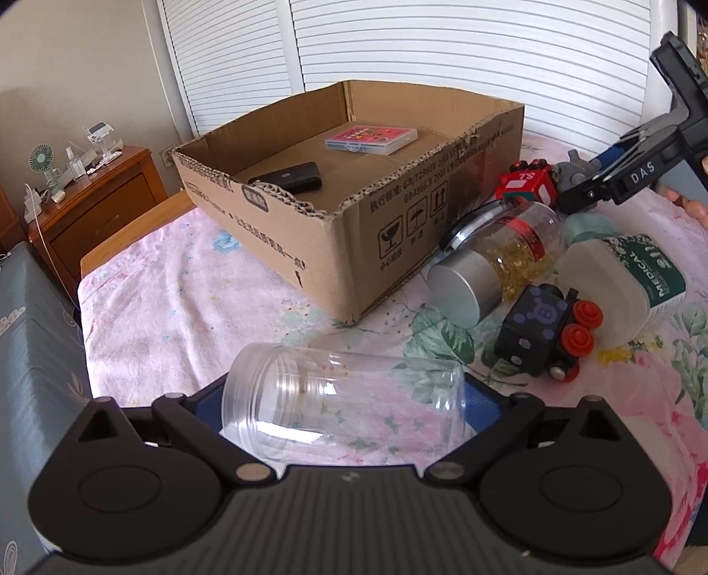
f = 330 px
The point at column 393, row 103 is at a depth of 0.34 m.
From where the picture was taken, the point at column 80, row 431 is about 0.06 m away.
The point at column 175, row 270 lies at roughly 0.25 m from the camera.
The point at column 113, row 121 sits 0.92 m from the camera.
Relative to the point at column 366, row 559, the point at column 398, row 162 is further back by 0.25 m.
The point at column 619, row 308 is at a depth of 0.13 m.
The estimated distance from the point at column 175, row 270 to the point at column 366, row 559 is 0.27 m.
